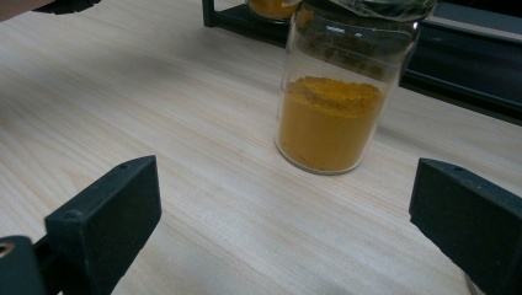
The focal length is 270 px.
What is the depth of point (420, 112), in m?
0.217
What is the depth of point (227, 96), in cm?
21.1
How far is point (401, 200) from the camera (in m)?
0.147
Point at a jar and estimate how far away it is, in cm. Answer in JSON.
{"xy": [349, 48], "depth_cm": 11.1}
